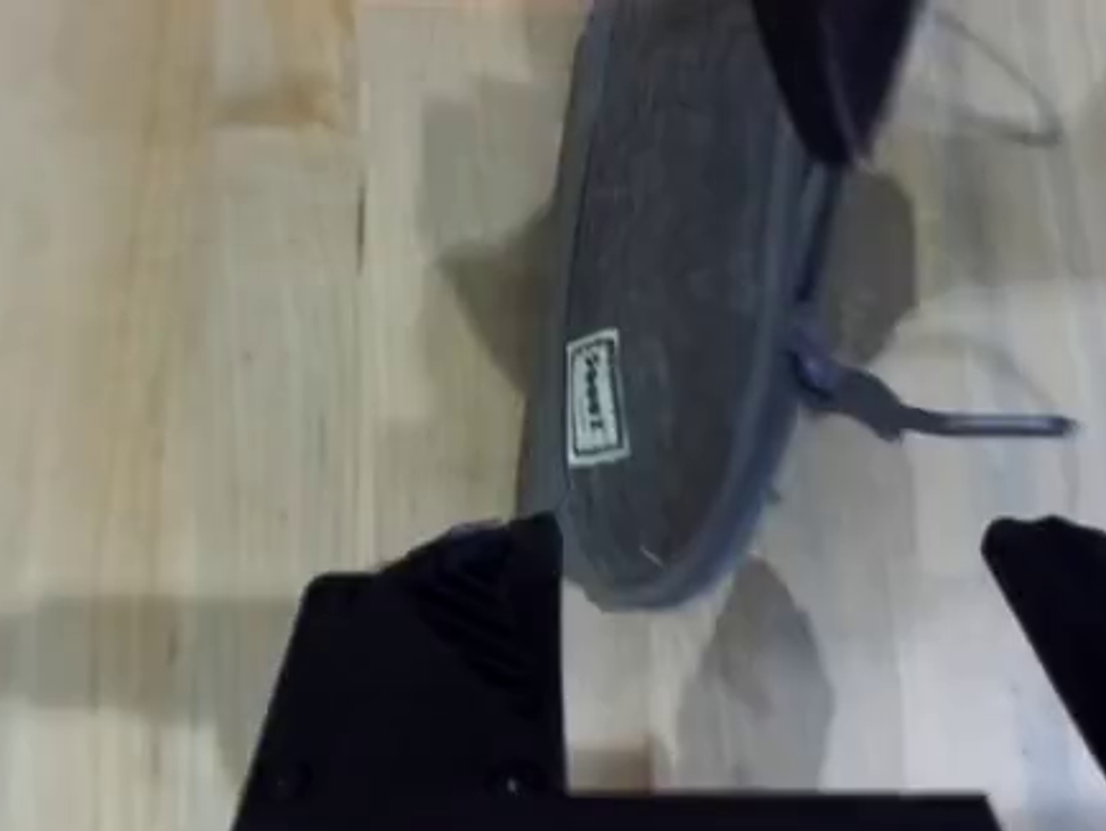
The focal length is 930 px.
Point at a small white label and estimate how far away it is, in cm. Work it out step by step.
Location: (600, 437)
Edge pixels: (592, 335), (599, 463)
Size in the image = √((599 - 592)² + (463 - 335)²) = 128 px
True size ≈ 3.6 cm
Distance = focal length · true size / size in the image = 930 · 3.6 / 128 = 26.2 cm
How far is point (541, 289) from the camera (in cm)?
31.3
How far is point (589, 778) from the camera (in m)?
0.287
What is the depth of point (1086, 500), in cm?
35.7
